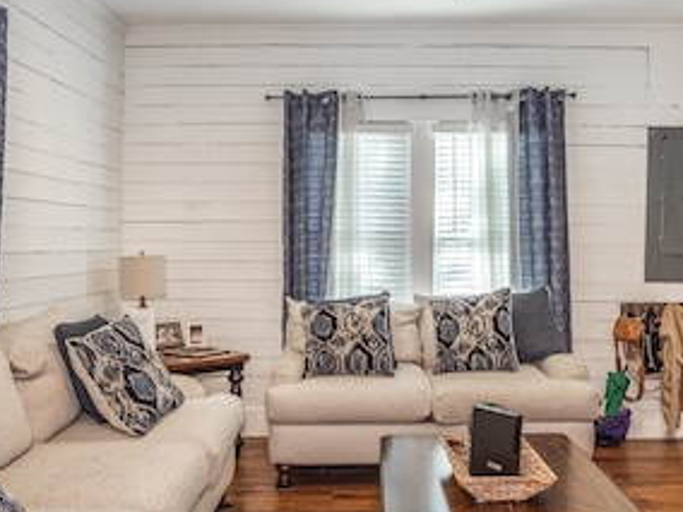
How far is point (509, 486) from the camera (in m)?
2.416
